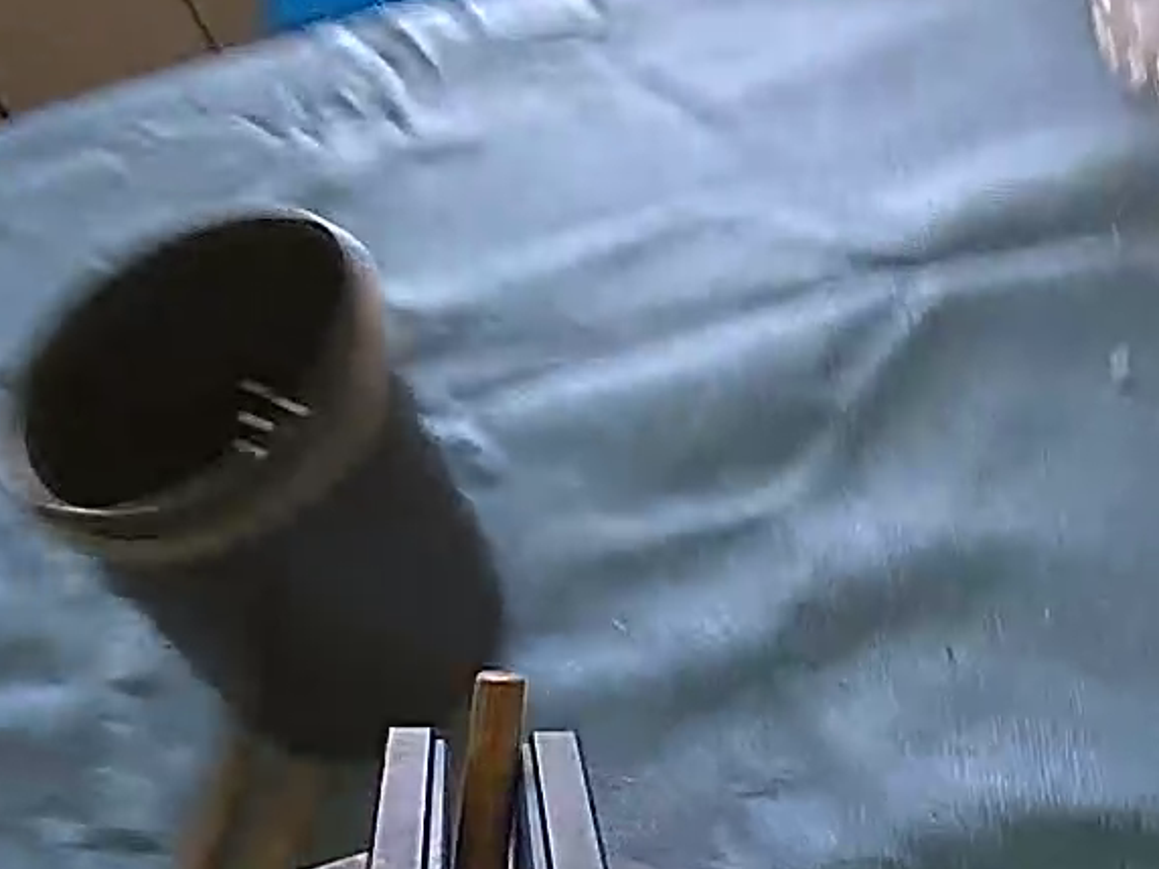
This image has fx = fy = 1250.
1. Determine whether the dark utensil cup is wider than 1.1 inches. True or false?
True
2. distance camera the dark utensil cup
Answer in inches. Roughly is fine.
9
3. Could you tell me how long the dark utensil cup is in the real world? Answer in inches. Roughly is fine.
5
